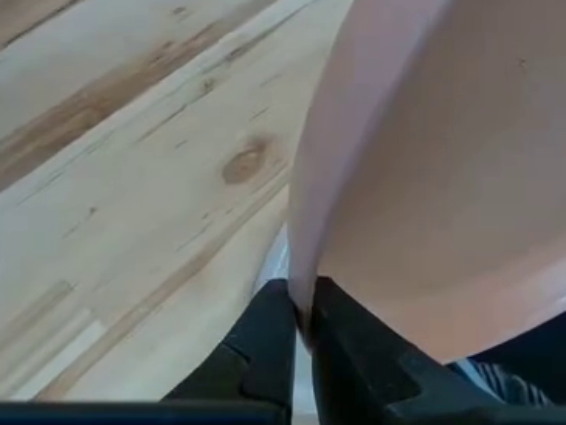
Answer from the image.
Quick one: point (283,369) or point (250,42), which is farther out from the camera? point (250,42)
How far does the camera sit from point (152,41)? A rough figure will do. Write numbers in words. nine inches
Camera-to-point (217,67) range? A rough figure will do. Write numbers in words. ten inches
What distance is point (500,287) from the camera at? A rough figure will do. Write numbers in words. seven inches
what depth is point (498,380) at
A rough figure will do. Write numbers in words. fifty-three inches
